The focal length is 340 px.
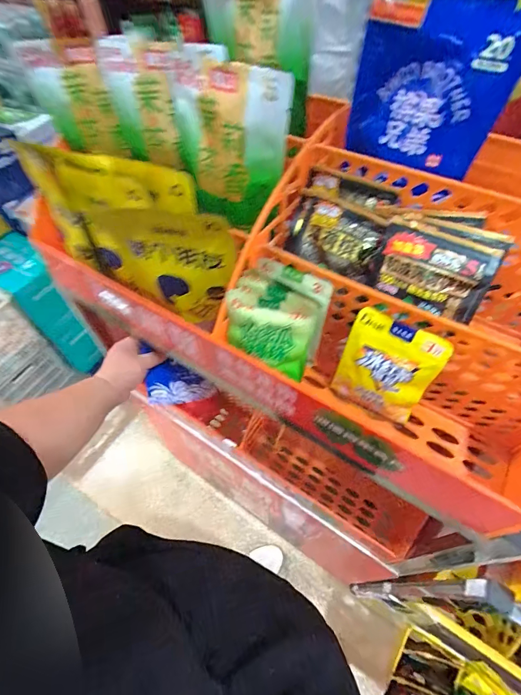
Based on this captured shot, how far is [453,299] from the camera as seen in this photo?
1.100 feet

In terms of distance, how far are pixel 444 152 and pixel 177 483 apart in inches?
52.26

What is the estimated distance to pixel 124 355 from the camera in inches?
21.33

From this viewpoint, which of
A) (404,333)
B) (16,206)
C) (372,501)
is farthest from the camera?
(16,206)

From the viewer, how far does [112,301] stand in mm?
477

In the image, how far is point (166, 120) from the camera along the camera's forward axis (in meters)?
0.404

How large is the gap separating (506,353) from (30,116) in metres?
1.789

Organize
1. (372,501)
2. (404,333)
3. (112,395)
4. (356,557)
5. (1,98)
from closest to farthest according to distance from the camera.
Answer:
(404,333) < (112,395) < (372,501) < (356,557) < (1,98)

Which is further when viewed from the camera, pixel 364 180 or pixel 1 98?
pixel 1 98

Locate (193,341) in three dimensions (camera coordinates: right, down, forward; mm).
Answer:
(-83, -7, 424)

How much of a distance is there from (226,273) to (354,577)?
44.46 inches

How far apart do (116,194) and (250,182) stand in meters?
0.141

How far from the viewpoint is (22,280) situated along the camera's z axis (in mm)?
1153

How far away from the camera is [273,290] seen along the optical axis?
36.2cm

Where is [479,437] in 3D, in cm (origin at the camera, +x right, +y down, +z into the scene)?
(24.9, 10.2, 38.9)

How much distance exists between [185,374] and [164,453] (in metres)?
0.870

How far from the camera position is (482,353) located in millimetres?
310

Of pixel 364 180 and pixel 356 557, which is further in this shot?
pixel 356 557

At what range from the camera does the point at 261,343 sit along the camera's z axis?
38.8 cm

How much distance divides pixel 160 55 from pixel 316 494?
73.9cm

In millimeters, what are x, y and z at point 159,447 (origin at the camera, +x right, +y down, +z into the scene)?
(-401, 396, 1361)

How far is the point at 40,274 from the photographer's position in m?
1.143

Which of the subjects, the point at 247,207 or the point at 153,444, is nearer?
the point at 247,207
